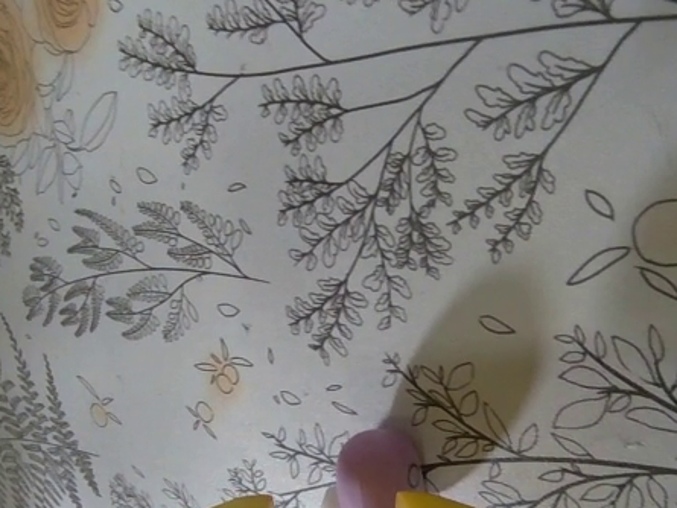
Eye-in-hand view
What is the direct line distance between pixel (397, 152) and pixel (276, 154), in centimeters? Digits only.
2.6
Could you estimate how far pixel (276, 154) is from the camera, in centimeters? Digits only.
11.3
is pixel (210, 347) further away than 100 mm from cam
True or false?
True
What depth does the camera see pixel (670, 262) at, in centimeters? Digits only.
7.7
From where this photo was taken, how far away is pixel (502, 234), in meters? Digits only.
0.089
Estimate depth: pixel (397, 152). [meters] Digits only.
0.097
